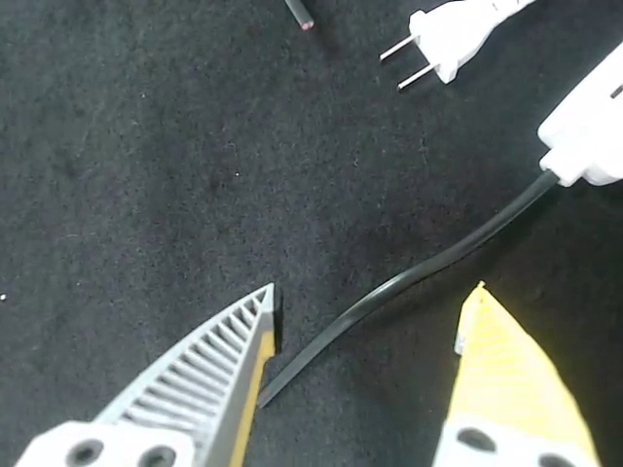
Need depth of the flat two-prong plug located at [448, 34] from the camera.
14.3 centimeters
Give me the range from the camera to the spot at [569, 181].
13.1 centimeters
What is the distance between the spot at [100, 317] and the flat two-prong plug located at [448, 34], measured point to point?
15.9 centimeters
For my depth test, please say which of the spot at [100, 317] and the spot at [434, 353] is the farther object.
the spot at [100, 317]
